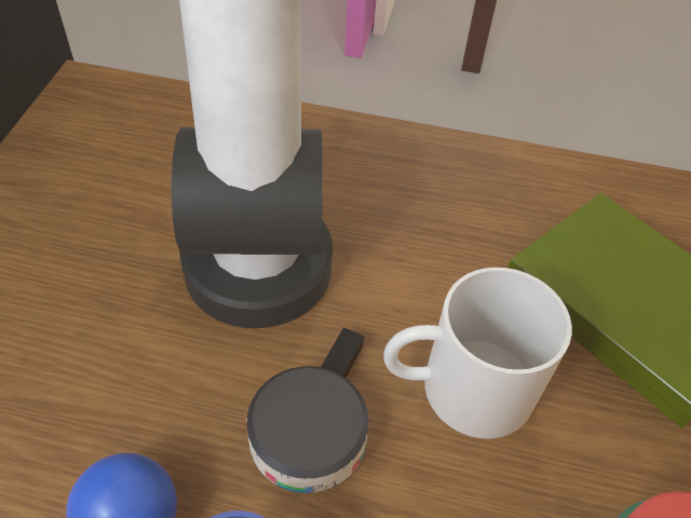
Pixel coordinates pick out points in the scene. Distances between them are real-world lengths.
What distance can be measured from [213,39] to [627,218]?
40.3 centimetres

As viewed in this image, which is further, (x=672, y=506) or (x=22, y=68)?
(x=22, y=68)

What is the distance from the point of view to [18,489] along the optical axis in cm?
48.3

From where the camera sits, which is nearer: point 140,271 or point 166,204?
point 140,271

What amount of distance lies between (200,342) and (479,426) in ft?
0.743

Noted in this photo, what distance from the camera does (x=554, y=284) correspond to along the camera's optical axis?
1.892ft

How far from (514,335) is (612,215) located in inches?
6.57

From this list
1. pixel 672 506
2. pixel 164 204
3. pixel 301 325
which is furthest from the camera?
pixel 164 204

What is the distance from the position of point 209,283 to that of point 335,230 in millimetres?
139

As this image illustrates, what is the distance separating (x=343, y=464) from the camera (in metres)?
0.471

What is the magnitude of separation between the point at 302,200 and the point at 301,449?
170 millimetres

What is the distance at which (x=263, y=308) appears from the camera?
1.799 ft

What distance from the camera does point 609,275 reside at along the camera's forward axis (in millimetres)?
585

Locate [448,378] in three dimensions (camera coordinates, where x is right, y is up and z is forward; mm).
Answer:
(72, -83, 490)

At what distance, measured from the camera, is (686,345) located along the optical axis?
545 millimetres

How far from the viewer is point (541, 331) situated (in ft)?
1.697

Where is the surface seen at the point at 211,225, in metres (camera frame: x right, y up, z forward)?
(-0.095, 0.024, 0.497)

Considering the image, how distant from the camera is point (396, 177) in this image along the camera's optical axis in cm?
69.1

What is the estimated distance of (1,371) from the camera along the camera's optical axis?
53.8 cm

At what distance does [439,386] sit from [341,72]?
1607 mm

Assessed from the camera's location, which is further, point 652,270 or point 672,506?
point 652,270

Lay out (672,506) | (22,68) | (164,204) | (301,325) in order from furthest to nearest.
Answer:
(22,68), (164,204), (301,325), (672,506)

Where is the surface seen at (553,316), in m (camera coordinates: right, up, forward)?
(0.146, -0.041, 0.496)
